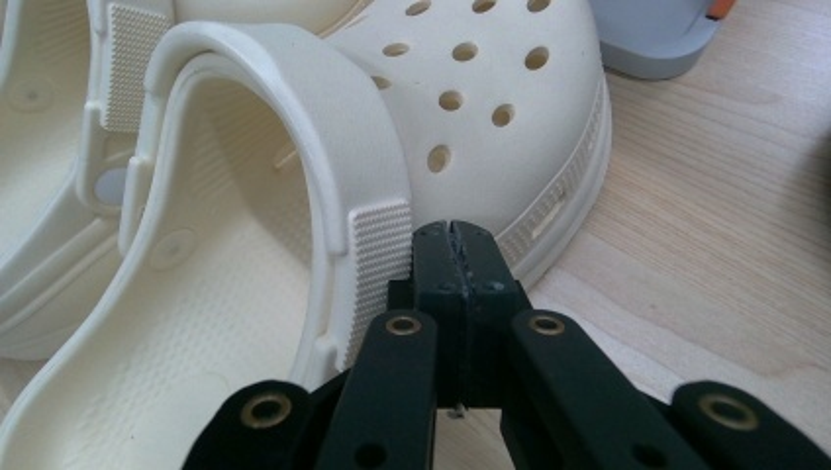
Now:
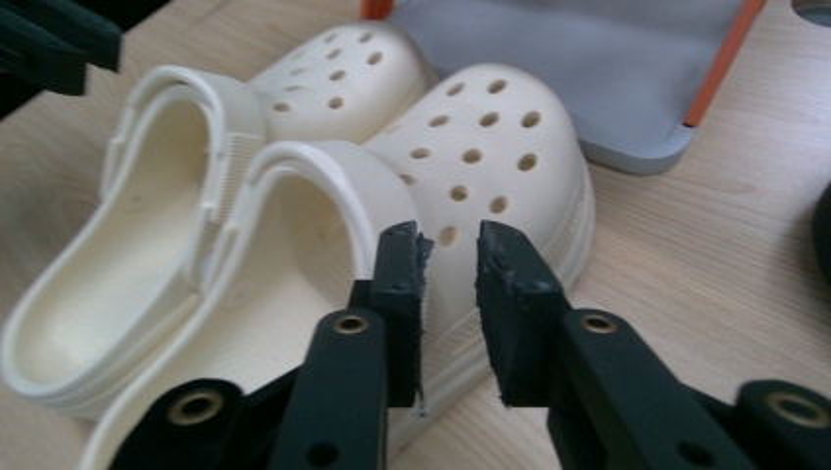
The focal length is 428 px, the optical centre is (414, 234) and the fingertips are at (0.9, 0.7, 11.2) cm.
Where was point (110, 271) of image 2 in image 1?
[4, 189]
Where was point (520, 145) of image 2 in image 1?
[526, 36]
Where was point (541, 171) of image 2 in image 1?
[555, 69]
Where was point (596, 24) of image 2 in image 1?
out of view
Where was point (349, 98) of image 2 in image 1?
out of view
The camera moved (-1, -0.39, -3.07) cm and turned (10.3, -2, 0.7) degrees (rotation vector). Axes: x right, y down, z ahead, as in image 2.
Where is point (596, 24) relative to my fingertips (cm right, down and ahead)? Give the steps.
Match in image 1: out of view, so can't triangulate
Depth by eye ≈ 28.5 cm
Right of the camera ≈ 12.3 cm
Down from the camera ≈ -14.2 cm
From the fingertips = (right, down, depth) - fingertips = (12.3, -14.2, 28.5) - (0.9, 0.7, 11.2) = (11.4, -14.9, 17.3) cm
If I closed now, would that point be between the fingertips? no
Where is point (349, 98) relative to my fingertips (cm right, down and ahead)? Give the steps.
Match in image 1: out of view, so can't triangulate
Depth by eye ≈ 20.9 cm
Right of the camera = (x - centre x) × depth / focal length = (349 - 414) × 20.9 / 428 = -3.2 cm
Down from the camera = (y - centre y) × depth / focal length = (98 - 234) × 20.9 / 428 = -6.6 cm
From the fingertips = (right, down, depth) - fingertips = (-3.2, -6.6, 20.9) - (0.9, 0.7, 11.2) = (-4.1, -7.3, 9.7) cm
If I closed now, would that point be between the fingertips? no
